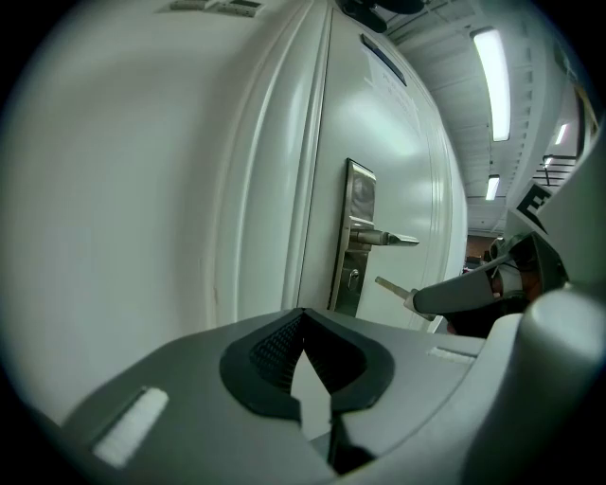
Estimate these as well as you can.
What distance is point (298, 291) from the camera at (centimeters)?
Approximately 19.4 centimetres.
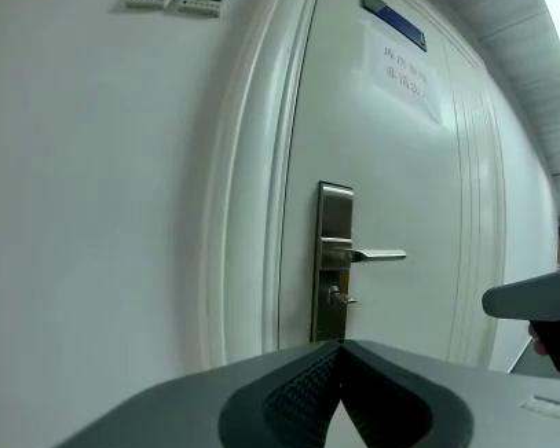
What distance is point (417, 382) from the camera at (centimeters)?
Approximately 5.0 centimetres.
